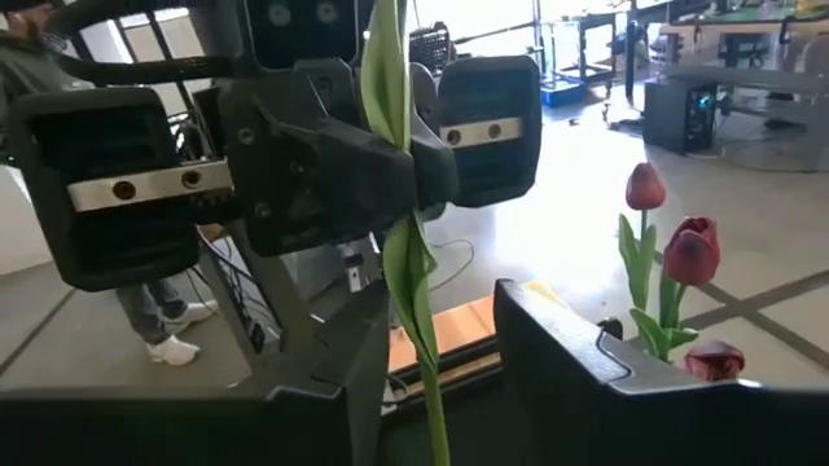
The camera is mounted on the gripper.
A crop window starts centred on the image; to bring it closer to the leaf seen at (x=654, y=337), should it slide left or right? Right
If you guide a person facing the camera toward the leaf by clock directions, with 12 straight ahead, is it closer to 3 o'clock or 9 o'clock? 9 o'clock
